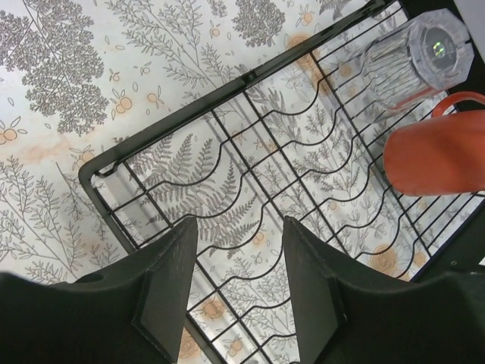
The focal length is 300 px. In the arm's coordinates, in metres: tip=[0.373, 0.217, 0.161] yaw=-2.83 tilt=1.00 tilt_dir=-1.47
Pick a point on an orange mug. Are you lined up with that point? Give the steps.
Orange mug: pixel (439, 151)
Spot straight below the gripper: (194, 219)
Error right in the picture ≈ 0.206 m
Error up in the picture ≈ 0.063 m
Picture right, in the arm's axes = (cos(yaw), sin(yaw)) = (cos(-2.83), sin(-2.83)) = (-0.952, -0.307)
Picture up, in the arm's axes = (-sin(yaw), cos(yaw)) = (0.307, -0.952)
Move = error right * picture right + error up * picture up = 0.206 * (-0.952, -0.307) + 0.063 * (0.307, -0.952) = (-0.177, -0.123) m
Target = tip + move = (0.373, 0.217) + (-0.177, -0.123) = (0.196, 0.094) m
Distance to move = sqrt((-0.177)^2 + (-0.123)^2) = 0.216 m
Lined up (within 0.02 m)? 0.216 >= 0.02, so no
